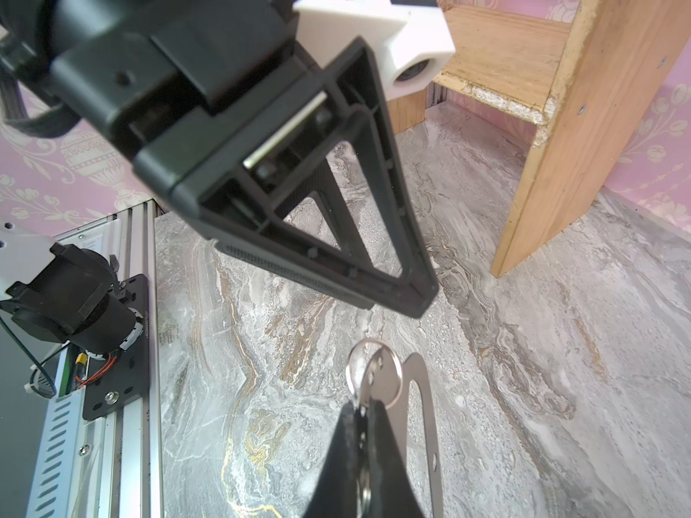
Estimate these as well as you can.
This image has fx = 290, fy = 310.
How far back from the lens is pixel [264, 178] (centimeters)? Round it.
Looks like 8 centimeters.
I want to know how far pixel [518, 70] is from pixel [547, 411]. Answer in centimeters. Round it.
~33 centimeters
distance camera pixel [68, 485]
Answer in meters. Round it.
About 0.33 meters from the camera.
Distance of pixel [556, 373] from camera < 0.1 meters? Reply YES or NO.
NO
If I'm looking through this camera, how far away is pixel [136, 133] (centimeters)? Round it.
The camera is 7 centimeters from pixel [136, 133].
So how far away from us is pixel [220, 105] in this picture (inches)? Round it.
Roughly 3 inches.
